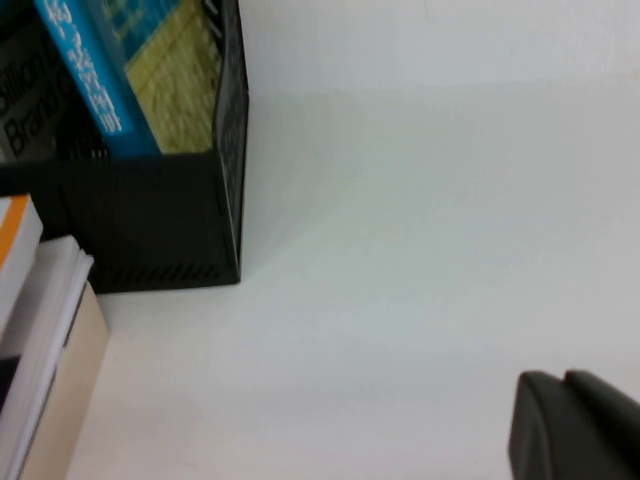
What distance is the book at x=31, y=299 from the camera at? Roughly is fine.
approximately 31cm
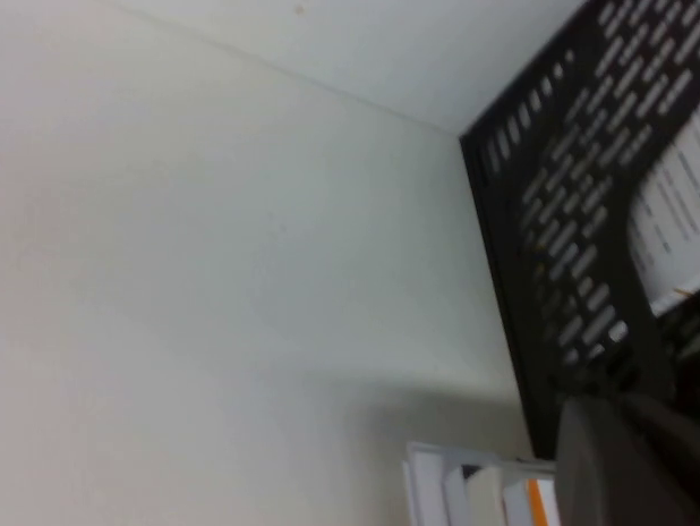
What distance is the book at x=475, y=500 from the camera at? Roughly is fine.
approximately 29cm
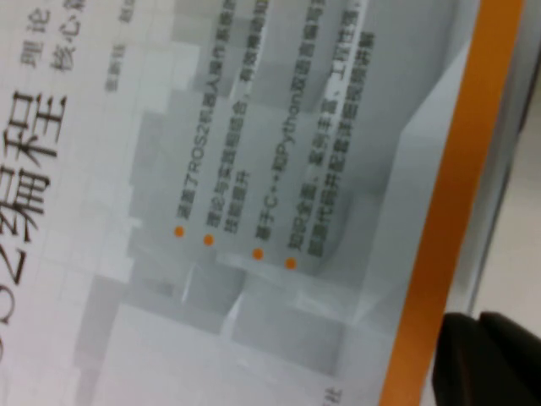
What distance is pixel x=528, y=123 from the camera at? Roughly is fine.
approximately 19cm
